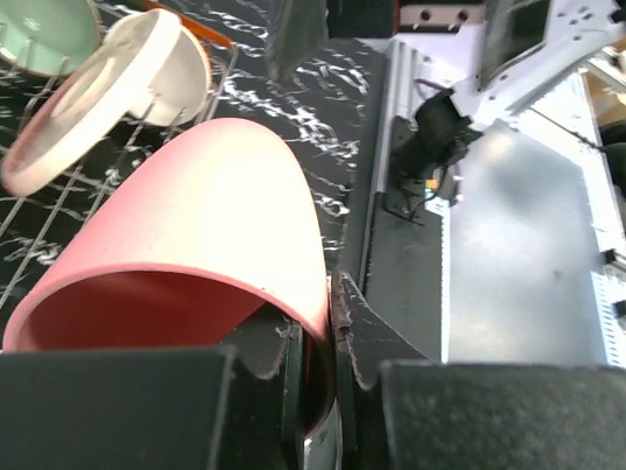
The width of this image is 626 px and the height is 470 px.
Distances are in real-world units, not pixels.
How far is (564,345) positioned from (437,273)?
25.2 centimetres

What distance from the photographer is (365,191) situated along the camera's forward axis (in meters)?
0.66

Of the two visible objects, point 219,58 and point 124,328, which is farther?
point 219,58

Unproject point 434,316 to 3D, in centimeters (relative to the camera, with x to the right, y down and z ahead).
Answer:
(16.4, 11.0, 61.2)

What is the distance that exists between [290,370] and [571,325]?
78.1 centimetres

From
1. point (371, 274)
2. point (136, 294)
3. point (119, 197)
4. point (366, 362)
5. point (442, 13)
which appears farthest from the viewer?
point (371, 274)

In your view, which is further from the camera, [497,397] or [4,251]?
[4,251]

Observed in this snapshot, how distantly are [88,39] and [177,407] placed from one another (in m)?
0.54

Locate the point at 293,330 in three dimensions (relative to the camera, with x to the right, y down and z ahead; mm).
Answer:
(-4, 20, 97)

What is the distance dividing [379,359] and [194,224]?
0.05 metres

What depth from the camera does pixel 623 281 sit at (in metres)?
0.84

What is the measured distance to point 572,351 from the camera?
70.2cm

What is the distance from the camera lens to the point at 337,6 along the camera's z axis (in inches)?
9.83

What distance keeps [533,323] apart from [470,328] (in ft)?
0.44

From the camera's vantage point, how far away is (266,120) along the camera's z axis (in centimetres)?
64.0

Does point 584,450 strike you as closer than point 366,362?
Yes

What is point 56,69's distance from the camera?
49.1 cm

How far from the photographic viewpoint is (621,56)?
1.29 metres

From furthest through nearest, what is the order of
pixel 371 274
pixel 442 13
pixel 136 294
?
pixel 371 274 → pixel 442 13 → pixel 136 294

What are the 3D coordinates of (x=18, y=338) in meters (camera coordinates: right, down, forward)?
(-0.066, 0.023, 0.103)

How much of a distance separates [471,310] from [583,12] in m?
0.40

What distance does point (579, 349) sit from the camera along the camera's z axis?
713 mm

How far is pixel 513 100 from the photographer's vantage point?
544 millimetres
